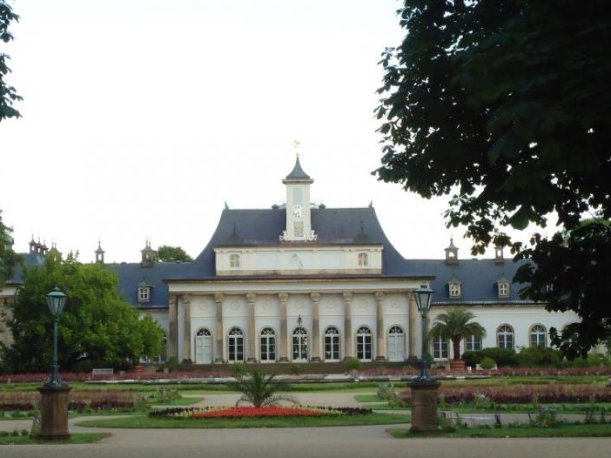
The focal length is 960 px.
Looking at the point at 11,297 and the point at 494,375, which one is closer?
the point at 494,375

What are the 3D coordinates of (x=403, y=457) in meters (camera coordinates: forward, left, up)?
(15.02, -1.54, -3.58)

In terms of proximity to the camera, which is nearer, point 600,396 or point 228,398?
point 600,396

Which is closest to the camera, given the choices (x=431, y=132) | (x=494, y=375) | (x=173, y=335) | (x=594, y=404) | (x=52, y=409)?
(x=431, y=132)

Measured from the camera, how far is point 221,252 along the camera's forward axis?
230 feet

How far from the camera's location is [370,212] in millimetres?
72814

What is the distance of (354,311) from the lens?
6965cm

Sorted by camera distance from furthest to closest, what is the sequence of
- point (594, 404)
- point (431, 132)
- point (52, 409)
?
point (594, 404) → point (52, 409) → point (431, 132)

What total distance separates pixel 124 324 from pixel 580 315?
4763 centimetres

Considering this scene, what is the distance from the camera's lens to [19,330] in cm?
5645

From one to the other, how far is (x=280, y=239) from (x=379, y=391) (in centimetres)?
3718

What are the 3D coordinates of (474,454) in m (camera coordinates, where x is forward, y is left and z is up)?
(15.52, -2.74, -3.65)

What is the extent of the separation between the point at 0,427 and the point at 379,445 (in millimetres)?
9903

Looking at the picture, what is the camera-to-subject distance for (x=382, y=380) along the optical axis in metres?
47.1

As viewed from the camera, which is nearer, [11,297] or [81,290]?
[81,290]

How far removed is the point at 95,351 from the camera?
182ft

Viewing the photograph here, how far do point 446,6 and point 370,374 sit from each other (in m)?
42.7

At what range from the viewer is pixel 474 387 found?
3289 cm

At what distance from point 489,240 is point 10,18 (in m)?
6.71

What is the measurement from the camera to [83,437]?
19124 mm

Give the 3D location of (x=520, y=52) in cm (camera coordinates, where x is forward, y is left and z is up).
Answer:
(728, -161, 132)

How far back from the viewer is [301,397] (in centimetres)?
3426

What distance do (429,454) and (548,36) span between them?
377 inches
